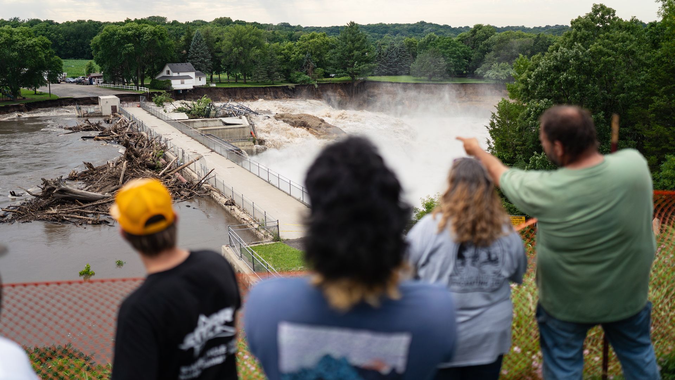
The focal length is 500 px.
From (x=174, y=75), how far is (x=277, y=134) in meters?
36.0

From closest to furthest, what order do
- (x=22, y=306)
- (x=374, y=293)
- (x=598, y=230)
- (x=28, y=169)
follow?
(x=374, y=293), (x=598, y=230), (x=22, y=306), (x=28, y=169)

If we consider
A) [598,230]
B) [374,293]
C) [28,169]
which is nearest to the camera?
[374,293]

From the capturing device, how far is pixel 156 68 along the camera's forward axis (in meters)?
77.8

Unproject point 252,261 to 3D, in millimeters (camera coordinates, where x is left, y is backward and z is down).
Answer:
(2378, -14031, 2005)

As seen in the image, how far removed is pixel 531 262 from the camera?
5648 millimetres

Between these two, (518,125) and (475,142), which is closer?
(475,142)

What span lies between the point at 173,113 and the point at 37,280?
1451 inches

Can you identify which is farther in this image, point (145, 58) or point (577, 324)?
point (145, 58)

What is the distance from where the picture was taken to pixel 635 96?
26062mm

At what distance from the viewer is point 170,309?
214 cm

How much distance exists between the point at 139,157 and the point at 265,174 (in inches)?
304

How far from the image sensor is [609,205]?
2.53 m

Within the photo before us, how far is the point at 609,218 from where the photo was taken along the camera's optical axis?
254 centimetres

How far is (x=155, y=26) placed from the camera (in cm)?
7688

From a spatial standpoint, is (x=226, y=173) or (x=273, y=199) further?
(x=226, y=173)

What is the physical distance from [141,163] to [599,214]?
97.1 feet

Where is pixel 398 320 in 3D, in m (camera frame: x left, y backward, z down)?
(-0.20, -1.66, 0.43)

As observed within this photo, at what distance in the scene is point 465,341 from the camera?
2617 mm

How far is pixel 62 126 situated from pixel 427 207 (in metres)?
43.3

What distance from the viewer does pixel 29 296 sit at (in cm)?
1234

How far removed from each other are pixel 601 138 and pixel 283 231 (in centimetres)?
1690

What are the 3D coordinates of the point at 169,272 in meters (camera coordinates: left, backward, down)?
(0.73, -2.19, 0.36)
